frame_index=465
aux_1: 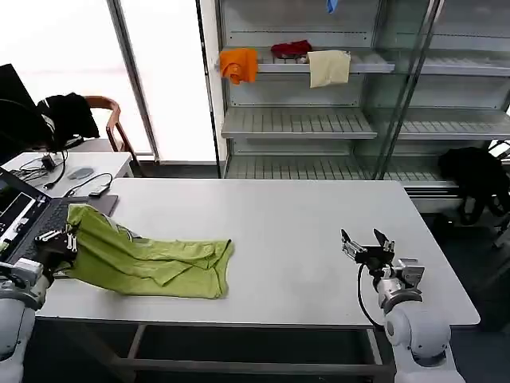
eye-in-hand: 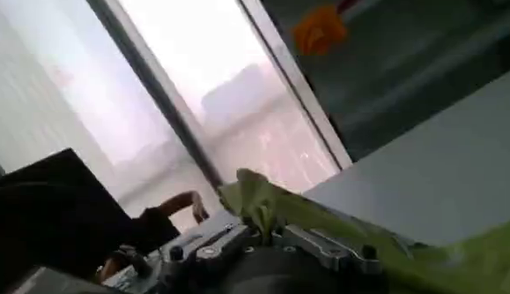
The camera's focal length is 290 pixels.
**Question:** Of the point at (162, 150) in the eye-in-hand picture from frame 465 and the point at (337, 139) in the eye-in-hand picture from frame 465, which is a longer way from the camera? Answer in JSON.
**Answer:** {"result": "point at (162, 150) in the eye-in-hand picture from frame 465"}

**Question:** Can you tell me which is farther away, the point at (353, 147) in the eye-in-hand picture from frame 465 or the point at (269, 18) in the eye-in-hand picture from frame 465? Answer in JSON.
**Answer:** {"result": "point at (353, 147) in the eye-in-hand picture from frame 465"}

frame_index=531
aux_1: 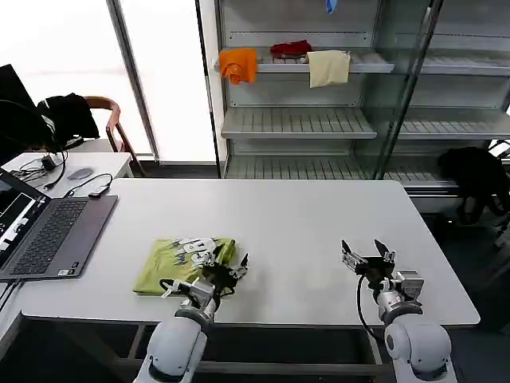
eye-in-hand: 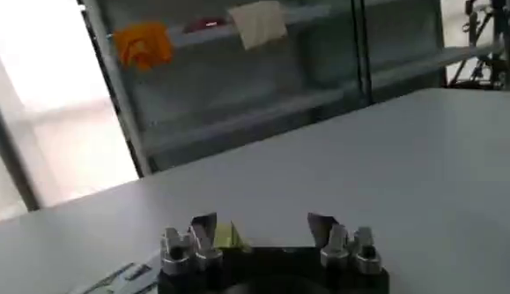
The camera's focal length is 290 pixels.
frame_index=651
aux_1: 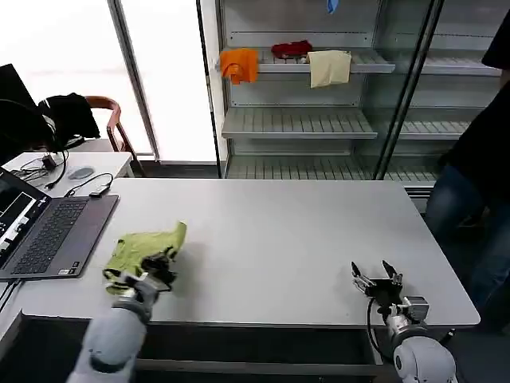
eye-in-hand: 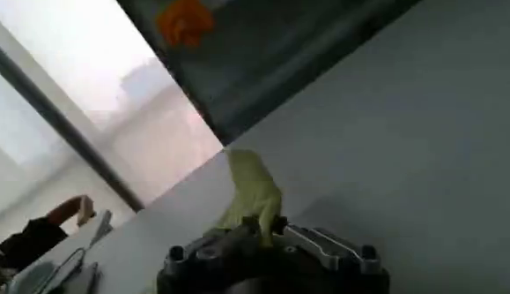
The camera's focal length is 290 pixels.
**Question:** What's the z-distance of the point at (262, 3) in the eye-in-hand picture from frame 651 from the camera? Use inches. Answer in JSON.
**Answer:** {"result_in": 56.0}

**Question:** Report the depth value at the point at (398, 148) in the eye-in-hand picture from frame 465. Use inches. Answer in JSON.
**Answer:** {"result_in": 22.9}

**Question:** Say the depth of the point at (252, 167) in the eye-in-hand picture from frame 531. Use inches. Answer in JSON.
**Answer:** {"result_in": 20.7}

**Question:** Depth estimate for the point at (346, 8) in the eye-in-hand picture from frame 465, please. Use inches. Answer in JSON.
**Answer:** {"result_in": 43.8}

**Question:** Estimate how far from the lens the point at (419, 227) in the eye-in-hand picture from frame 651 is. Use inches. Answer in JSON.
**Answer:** {"result_in": 8.6}

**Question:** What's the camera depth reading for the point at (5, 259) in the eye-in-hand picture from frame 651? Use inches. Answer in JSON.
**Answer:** {"result_in": 52.7}

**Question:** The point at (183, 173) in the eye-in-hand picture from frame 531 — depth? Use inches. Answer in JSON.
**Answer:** {"result_in": 22.4}

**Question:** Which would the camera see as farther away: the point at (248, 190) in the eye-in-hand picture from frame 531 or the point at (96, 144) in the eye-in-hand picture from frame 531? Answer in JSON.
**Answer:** {"result": "point at (96, 144) in the eye-in-hand picture from frame 531"}

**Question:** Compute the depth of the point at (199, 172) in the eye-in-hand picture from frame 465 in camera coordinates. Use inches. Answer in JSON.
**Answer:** {"result_in": 73.7}

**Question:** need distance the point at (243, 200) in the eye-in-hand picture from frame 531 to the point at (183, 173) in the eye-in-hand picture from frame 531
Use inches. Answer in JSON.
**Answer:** {"result_in": 7.8}

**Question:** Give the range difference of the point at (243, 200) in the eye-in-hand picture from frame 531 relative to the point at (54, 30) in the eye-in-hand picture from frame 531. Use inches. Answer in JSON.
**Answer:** {"result_in": -38.8}

